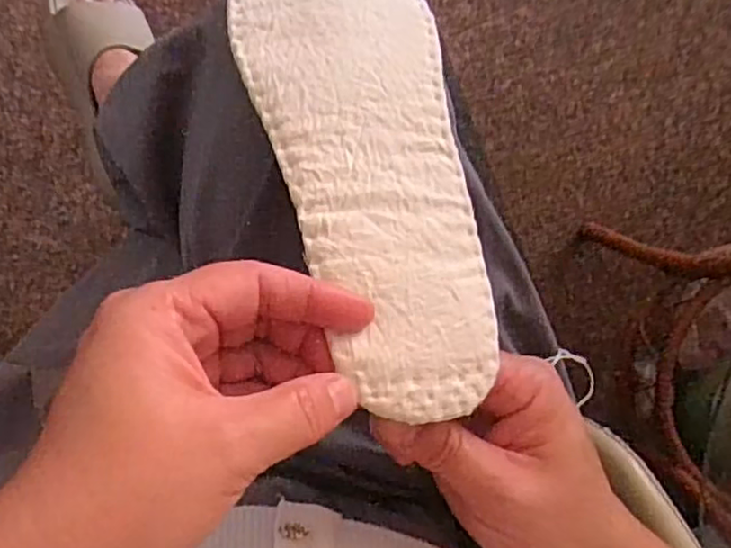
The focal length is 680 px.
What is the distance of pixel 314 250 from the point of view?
23.5cm

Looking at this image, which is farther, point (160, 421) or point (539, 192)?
point (539, 192)

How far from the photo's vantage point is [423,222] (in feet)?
0.810

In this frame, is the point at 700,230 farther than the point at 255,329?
Yes

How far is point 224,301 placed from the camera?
20.2 centimetres

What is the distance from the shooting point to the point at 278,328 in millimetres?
228

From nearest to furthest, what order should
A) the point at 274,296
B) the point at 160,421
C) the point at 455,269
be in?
1. the point at 160,421
2. the point at 274,296
3. the point at 455,269

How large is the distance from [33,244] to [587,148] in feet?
2.513

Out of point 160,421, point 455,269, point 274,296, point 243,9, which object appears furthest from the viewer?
point 243,9

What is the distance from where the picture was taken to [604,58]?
3.186 feet

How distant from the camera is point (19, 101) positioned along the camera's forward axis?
2.850ft

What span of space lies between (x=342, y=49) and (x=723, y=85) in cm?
90.5

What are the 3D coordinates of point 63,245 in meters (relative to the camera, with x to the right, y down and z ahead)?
(-0.406, -0.039, 0.891)

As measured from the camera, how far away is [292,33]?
28.1cm

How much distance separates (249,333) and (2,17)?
833 millimetres

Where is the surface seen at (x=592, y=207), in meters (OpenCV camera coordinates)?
(0.315, -0.091, 0.984)

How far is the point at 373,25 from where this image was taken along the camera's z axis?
0.942ft

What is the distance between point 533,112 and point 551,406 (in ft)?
2.533

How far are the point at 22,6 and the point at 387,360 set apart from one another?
860mm

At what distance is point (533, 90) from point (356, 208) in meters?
0.786

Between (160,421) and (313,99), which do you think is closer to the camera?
(160,421)

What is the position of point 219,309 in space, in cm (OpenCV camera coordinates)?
(-4.4, 1.1, 20.1)

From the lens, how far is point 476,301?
244 mm
